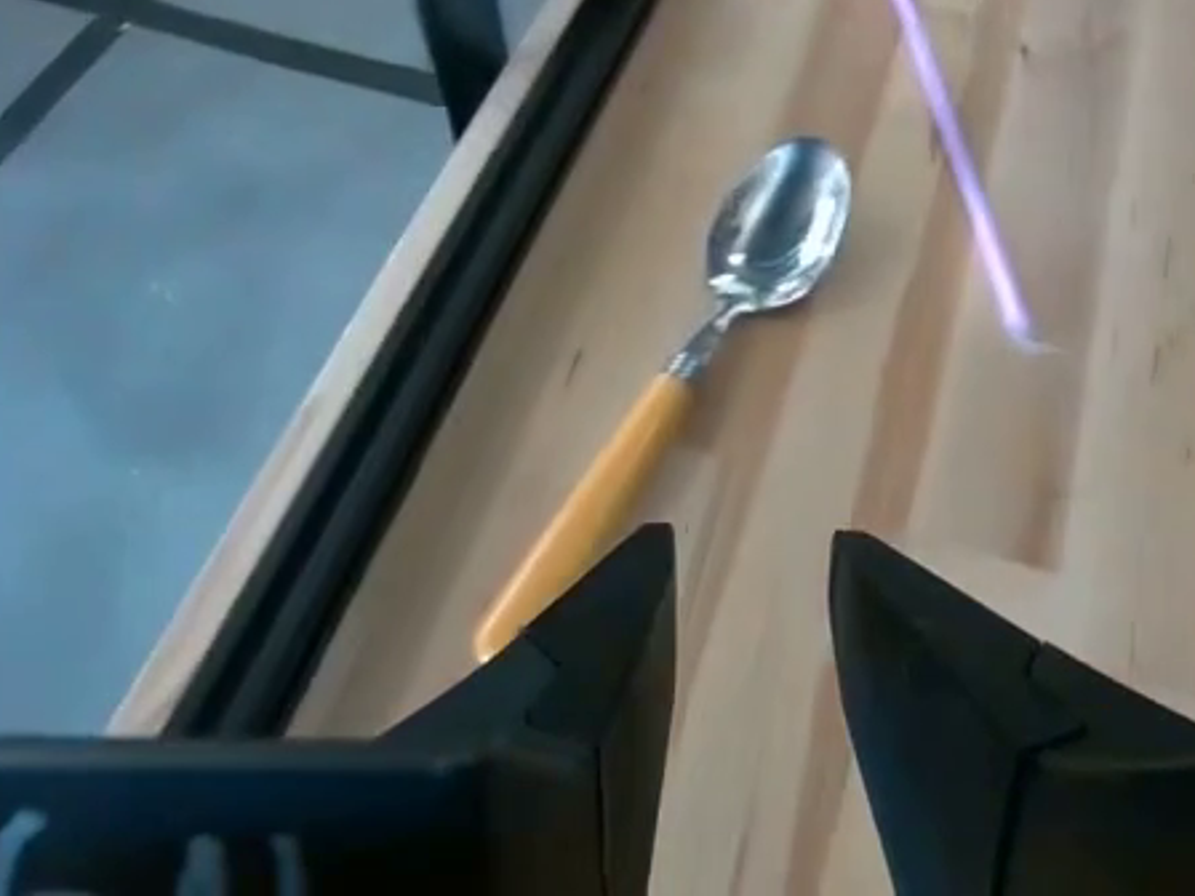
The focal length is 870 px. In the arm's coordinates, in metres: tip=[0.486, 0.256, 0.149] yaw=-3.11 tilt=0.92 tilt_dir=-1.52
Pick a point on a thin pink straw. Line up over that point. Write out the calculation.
Thin pink straw: at (953, 134)
Where the gripper would land: (749, 773)
Offset right in the image ≈ 0.081 m
Offset up in the image ≈ 0.210 m
Image right, in the arm's axes = (cos(yaw), sin(yaw)) = (cos(-3.11), sin(-3.11)) = (-1.000, -0.032)
Image up, in the arm's axes = (-sin(yaw), cos(yaw)) = (0.032, -1.000)
Move = offset right × image right + offset up × image up = 0.081 × (-1.000, -0.032) + 0.210 × (0.032, -1.000) = (-0.074, -0.213) m
New position = tip + move = (0.486, 0.256) + (-0.074, -0.213) = (0.412, 0.043) m
Length of the move = √((-0.074)² + (-0.213)²) = 0.225 m
Already lined up (within 0.02 m)? 0.225 ≥ 0.02, so no
